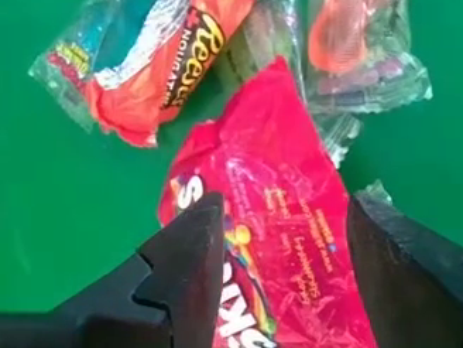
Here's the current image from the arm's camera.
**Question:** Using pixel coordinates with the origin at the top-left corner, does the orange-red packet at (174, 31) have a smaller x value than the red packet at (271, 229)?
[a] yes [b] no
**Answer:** [a] yes

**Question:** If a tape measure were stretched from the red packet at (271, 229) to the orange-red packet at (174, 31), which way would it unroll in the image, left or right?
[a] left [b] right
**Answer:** [a] left

